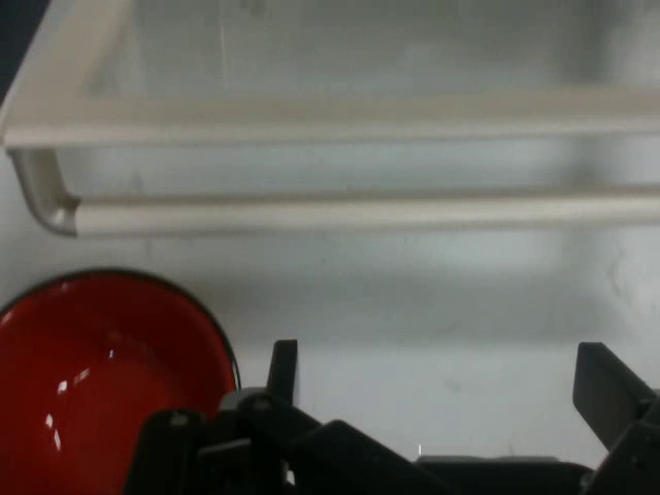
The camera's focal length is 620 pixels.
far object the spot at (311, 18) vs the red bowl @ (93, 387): The spot at (311, 18)
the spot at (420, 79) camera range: 452 mm
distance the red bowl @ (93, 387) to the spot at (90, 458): 40 mm
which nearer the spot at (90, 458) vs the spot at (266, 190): The spot at (90, 458)
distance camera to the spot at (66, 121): 271 mm
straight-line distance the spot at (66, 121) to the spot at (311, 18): 247 mm
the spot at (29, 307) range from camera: 341 mm
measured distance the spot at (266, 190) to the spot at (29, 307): 163 mm
